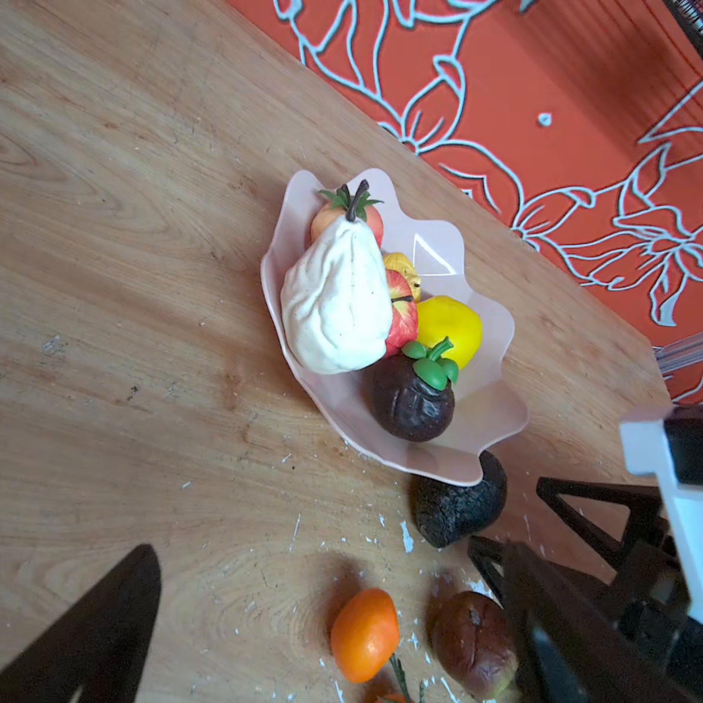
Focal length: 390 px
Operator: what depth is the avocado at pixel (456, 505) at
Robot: 27.6 centimetres
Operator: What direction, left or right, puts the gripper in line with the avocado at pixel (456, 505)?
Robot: Right
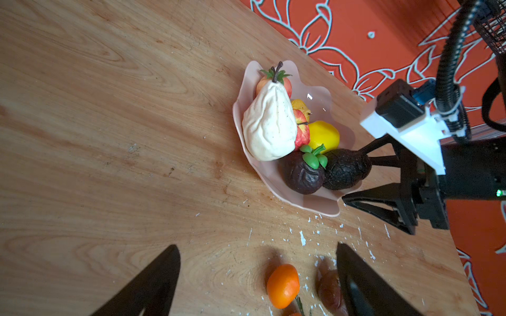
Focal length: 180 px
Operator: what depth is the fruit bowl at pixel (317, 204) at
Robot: 24.7 centimetres
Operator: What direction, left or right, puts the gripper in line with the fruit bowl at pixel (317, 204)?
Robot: Right
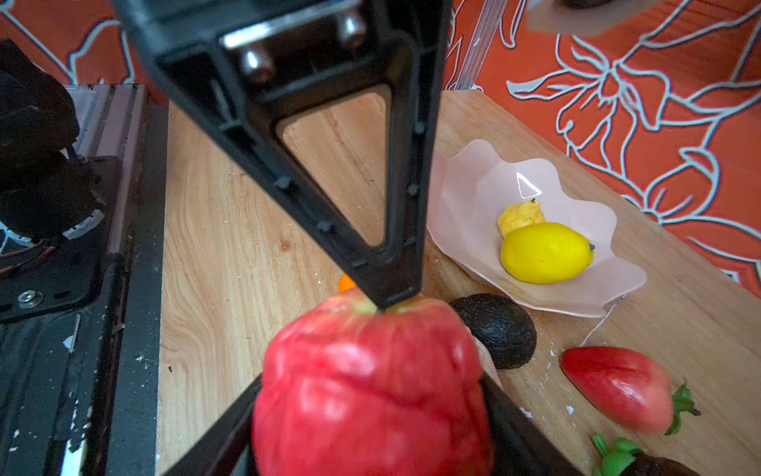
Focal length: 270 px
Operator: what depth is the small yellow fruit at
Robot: 32.7 centimetres
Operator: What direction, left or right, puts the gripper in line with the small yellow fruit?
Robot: Right
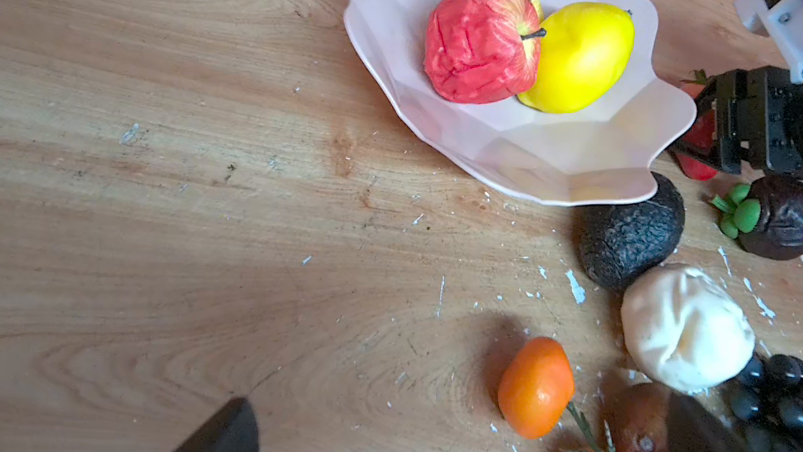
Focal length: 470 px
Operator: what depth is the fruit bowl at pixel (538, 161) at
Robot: 30.8 centimetres
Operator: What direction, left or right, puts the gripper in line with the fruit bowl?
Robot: Right
